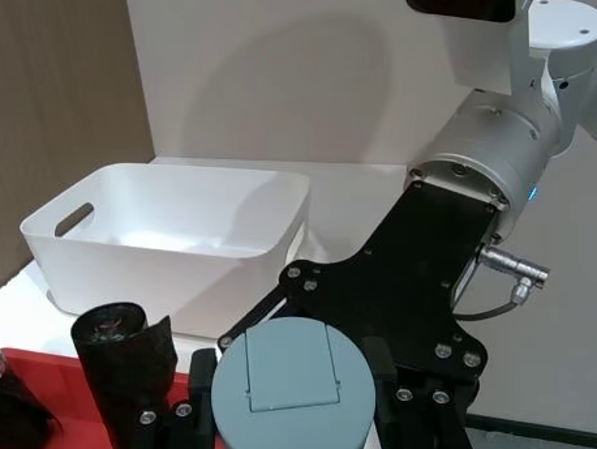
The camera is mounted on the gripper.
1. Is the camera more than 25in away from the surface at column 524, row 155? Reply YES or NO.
NO
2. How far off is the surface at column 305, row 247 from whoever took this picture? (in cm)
67.3cm
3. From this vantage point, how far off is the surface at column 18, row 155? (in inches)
25.9in
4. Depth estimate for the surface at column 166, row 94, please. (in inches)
36.8in
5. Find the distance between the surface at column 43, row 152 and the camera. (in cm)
70.0cm
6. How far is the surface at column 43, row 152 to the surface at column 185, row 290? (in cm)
34.5cm
